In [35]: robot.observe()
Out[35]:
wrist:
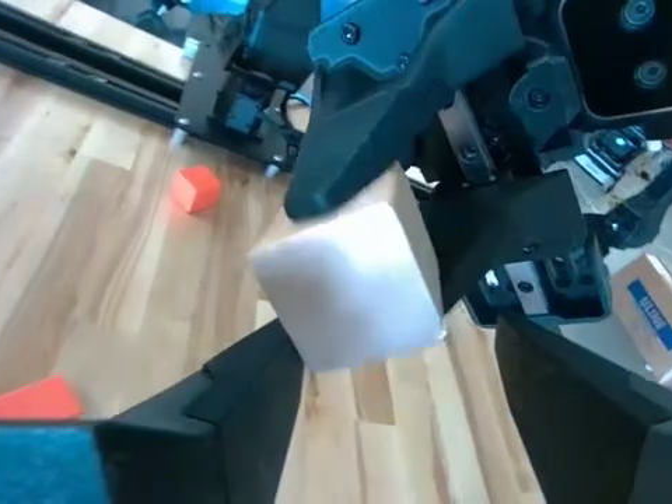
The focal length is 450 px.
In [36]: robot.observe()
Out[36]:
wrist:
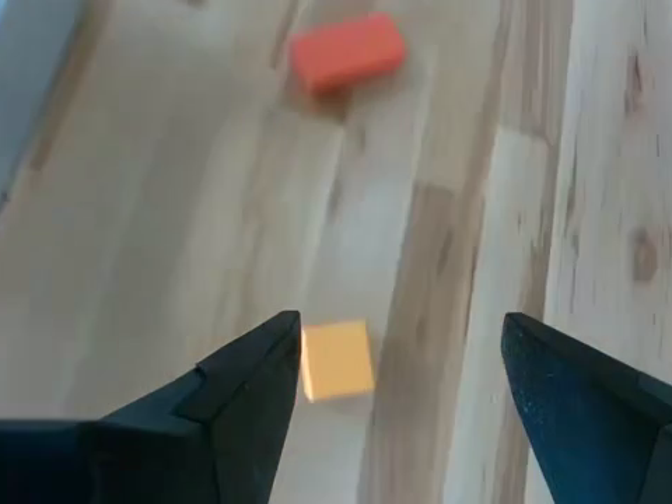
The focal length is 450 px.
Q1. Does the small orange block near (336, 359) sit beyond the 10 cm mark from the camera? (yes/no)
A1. Yes

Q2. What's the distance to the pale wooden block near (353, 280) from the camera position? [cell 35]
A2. Around 9.5 cm

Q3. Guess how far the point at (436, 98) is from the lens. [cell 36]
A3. Around 26.2 cm

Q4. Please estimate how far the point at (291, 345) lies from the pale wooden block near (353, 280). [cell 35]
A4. Around 2.0 cm

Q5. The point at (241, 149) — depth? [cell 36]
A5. Around 23.7 cm

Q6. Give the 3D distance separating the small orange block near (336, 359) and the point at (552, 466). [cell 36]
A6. Around 12.0 cm

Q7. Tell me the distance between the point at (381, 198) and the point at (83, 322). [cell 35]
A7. Around 29.9 cm

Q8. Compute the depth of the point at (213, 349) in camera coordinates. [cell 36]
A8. Around 21.4 cm

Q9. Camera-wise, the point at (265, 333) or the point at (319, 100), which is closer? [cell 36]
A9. The point at (265, 333)

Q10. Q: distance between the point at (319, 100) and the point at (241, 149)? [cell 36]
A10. Around 5.1 cm

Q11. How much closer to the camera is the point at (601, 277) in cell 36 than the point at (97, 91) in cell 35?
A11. 21.6 cm

